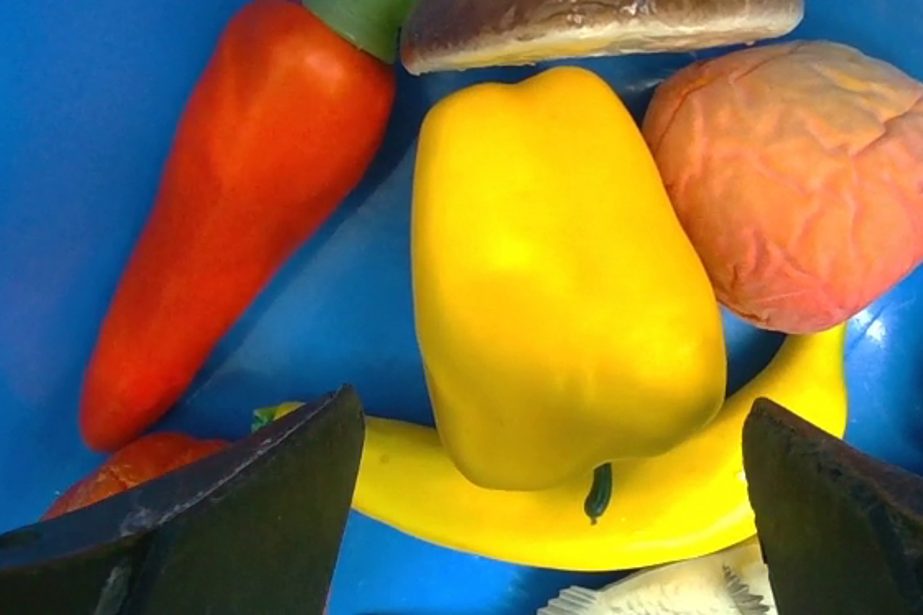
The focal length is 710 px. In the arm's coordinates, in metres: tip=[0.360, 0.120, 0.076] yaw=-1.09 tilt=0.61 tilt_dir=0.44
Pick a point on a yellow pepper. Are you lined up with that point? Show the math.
Yellow pepper: pixel (568, 314)
Going straight down, the gripper lands at: (548, 415)
Error right in the picture: about 0.004 m
Error up in the picture: about 0.024 m
Picture right, in the arm's axes = (cos(yaw), sin(yaw)) = (cos(-1.09), sin(-1.09)) = (0.462, -0.887)
Picture up, in the arm's axes = (-sin(yaw), cos(yaw)) = (0.887, 0.462)
Move = error right * picture right + error up * picture up = 0.004 * (0.462, -0.887) + 0.024 * (0.887, 0.462) = (0.023, 0.008) m
Target = tip + move = (0.360, 0.120) + (0.023, 0.008) = (0.383, 0.128) m
Length of the move = sqrt(0.023^2 + 0.008^2) = 0.024 m
Lined up (within 0.02 m)? 0.024 >= 0.02, so no
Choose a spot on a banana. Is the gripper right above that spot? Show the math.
Banana: pixel (680, 515)
Going straight down, the gripper lands at: (548, 415)
Error right in the picture: about 0.034 m
Error up in the picture: about -0.037 m
Picture right, in the arm's axes = (cos(yaw), sin(yaw)) = (cos(-1.09), sin(-1.09)) = (0.462, -0.887)
Picture up, in the arm's axes = (-sin(yaw), cos(yaw)) = (0.887, 0.462)
Move = error right * picture right + error up * picture up = 0.034 * (0.462, -0.887) + (-0.037) * (0.887, 0.462) = (-0.017, -0.047) m
Target = tip + move = (0.360, 0.120) + (-0.017, -0.047) = (0.343, 0.073) m
Length of the move = sqrt((-0.017)^2 + (-0.047)^2) = 0.050 m
Lined up (within 0.02 m)? 0.050 >= 0.02, so no
